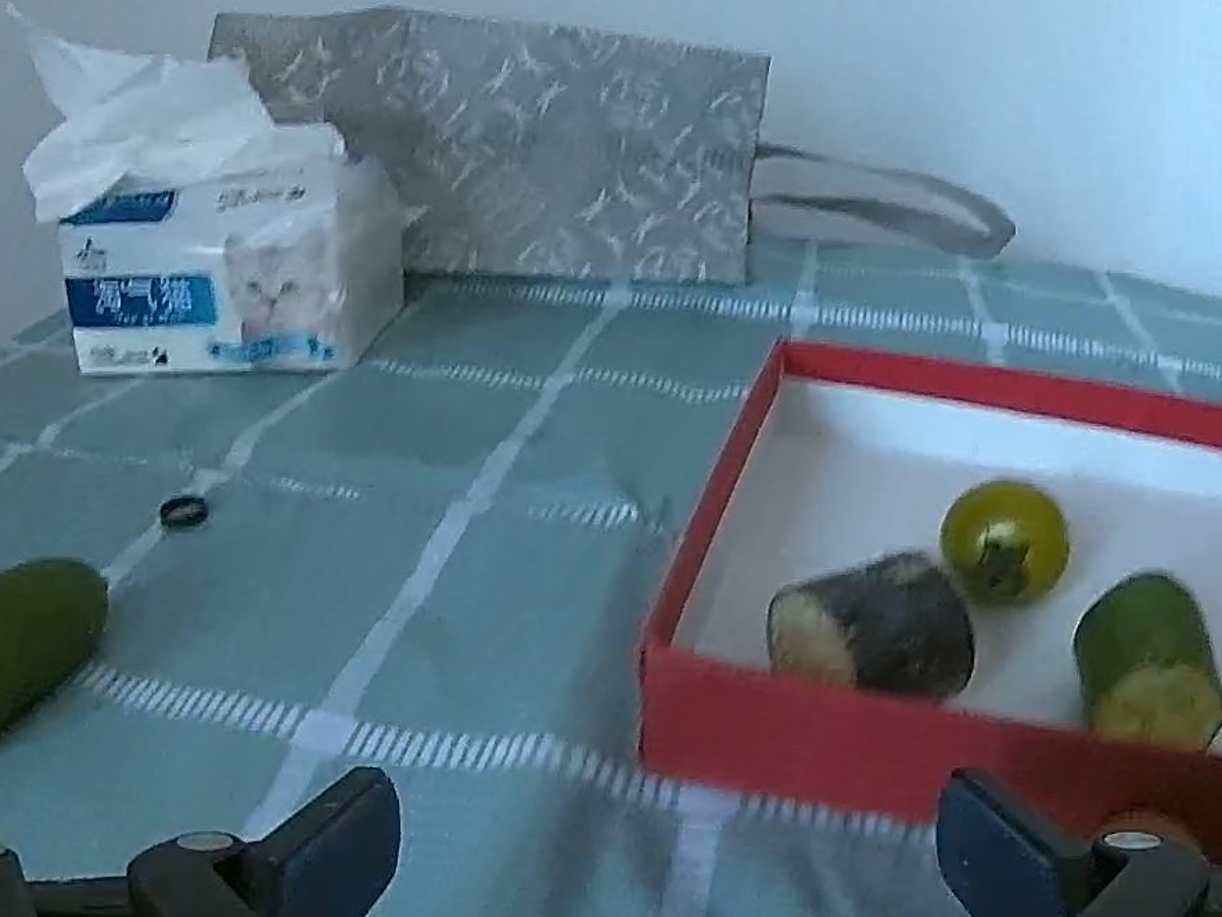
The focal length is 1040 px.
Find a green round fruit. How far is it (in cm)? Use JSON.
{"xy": [1007, 547], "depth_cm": 25.5}
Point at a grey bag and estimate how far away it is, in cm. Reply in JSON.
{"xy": [538, 147], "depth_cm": 48.5}
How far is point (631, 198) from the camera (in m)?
0.494
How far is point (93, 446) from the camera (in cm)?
33.9
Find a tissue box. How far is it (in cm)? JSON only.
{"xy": [252, 266], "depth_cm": 37.6}
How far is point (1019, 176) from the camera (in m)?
0.747
